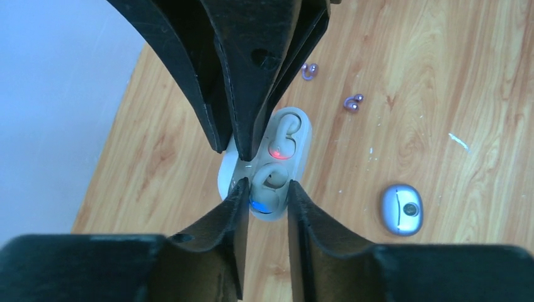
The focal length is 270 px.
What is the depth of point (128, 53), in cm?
54.7
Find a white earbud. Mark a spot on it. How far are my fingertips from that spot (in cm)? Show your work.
Where the fingertips would meet: at (269, 185), depth ≈ 14.9 cm
White earbud: at (283, 146), depth ≈ 15.0 cm
Ahead = object depth - fingertip depth = 15.0 - 14.9 = 0.1 cm
Right of the fingertips ≈ 0.7 cm
Down from the fingertips ≈ -2.1 cm
Total distance = sqrt(ahead^2 + right^2 + down^2) = sqrt(0.1^2 + 0.7^2 + (-2.1)^2) = 2.2 cm
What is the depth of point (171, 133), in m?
0.49
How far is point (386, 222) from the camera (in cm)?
33.0
